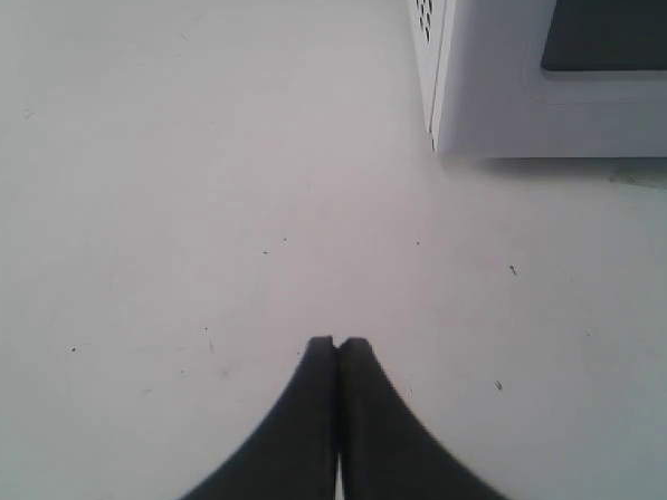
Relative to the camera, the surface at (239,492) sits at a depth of 6.5 cm.
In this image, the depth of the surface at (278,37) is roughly 49.4 cm.
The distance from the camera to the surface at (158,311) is 27.8 cm.
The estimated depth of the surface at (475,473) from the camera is 21.8 cm.
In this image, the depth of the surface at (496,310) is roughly 27.8 cm.
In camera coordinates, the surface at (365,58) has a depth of 46.5 cm.
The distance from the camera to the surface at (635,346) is 26.0 cm.
